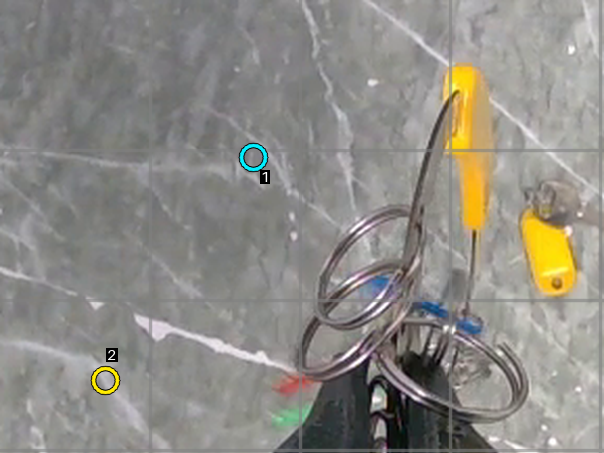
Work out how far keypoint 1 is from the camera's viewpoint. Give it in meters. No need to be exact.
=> 0.46 m
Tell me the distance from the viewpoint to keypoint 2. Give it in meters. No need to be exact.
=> 0.47 m
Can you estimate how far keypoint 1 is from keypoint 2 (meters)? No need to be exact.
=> 0.15 m
